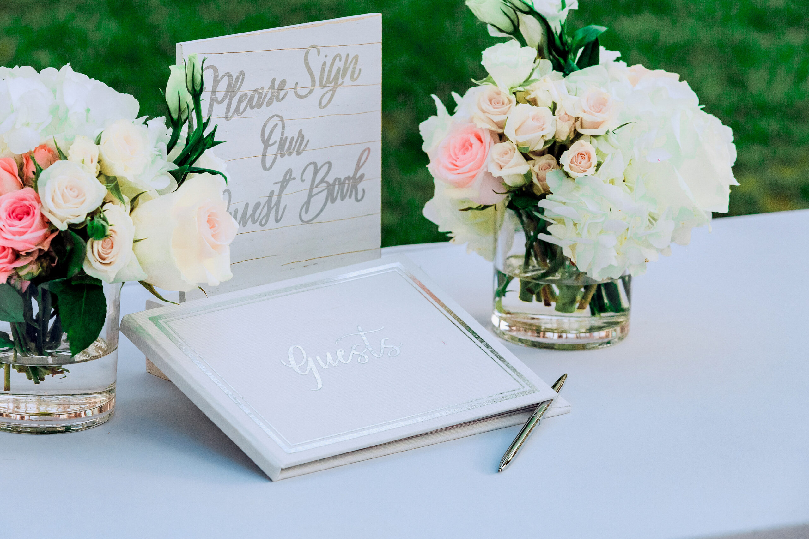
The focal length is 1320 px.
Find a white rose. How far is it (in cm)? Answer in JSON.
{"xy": [185, 235], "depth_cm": 78.6}
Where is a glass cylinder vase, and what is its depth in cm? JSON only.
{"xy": [552, 293], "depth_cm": 96.9}
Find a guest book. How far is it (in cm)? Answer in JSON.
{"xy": [338, 365], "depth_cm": 85.1}
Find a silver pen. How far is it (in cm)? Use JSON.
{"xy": [530, 426], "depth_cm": 83.7}
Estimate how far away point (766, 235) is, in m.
1.227
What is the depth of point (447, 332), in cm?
89.4
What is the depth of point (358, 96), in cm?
96.4
